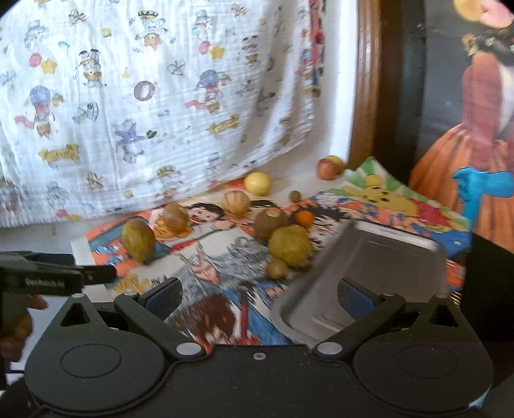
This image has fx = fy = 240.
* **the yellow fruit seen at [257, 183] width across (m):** 0.062
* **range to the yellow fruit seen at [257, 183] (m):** 0.526
